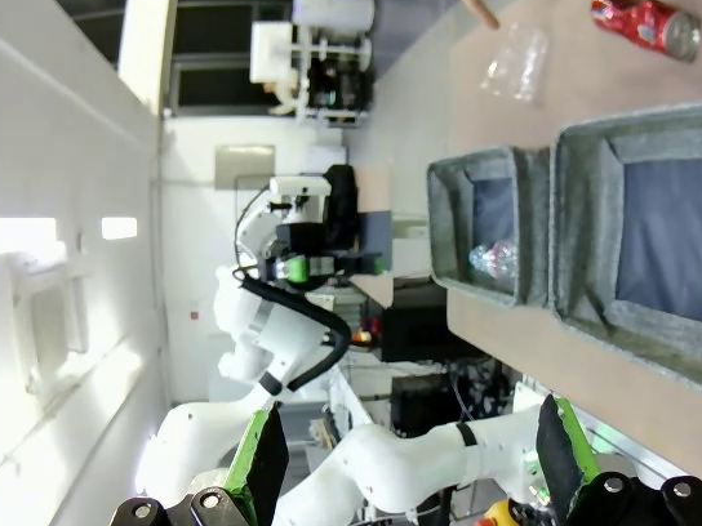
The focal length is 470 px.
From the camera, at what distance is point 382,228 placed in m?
1.96

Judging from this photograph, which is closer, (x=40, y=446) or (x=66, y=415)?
(x=40, y=446)

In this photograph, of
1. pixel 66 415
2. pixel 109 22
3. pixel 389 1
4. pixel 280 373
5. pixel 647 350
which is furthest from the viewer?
pixel 109 22

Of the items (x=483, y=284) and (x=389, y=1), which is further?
(x=389, y=1)

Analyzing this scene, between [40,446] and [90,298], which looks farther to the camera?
[90,298]

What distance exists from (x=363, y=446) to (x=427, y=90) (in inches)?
116.14

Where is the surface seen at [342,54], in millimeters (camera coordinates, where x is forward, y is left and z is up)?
(4329, 96, 2032)

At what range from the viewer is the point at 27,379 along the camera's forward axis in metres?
2.10

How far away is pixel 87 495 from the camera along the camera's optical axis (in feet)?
8.53

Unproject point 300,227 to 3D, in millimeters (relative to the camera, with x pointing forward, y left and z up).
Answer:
(590, 64, 44)

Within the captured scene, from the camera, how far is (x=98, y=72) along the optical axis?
3148 mm

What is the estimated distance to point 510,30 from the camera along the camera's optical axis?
659 millimetres

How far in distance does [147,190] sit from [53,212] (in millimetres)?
2357

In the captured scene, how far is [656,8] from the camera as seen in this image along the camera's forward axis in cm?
33.1

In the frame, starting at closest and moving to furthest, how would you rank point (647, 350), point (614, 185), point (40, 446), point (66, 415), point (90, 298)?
1. point (647, 350)
2. point (614, 185)
3. point (40, 446)
4. point (66, 415)
5. point (90, 298)

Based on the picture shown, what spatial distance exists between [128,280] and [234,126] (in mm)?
2333

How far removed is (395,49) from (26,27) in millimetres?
2910

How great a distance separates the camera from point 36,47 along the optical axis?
2.09 m

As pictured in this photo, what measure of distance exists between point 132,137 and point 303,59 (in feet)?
5.97

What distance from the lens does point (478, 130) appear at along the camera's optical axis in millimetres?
823

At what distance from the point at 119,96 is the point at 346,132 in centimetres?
277.4

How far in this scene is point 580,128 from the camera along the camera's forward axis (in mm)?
439

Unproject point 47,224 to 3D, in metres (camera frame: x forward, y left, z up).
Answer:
(2.493, 1.865, 0.256)
